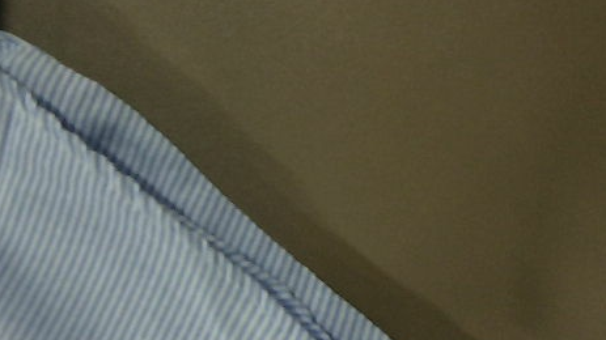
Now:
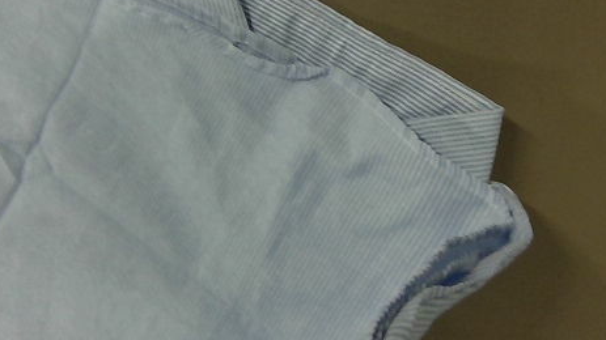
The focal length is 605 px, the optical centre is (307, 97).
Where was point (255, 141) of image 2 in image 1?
out of view
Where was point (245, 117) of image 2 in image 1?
out of view
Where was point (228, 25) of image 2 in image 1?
out of view
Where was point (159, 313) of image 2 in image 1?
out of view
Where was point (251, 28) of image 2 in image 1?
out of view
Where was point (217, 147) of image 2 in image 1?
out of view
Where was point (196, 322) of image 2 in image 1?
out of view
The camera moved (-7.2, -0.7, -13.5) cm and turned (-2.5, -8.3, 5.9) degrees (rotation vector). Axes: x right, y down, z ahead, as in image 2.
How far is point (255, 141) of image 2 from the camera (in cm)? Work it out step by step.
Match in image 1: out of view, so can't triangulate
Depth by eye ≈ 31.9 cm
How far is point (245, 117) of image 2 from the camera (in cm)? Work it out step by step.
Match in image 1: out of view, so can't triangulate
Depth by eye ≈ 31.9 cm
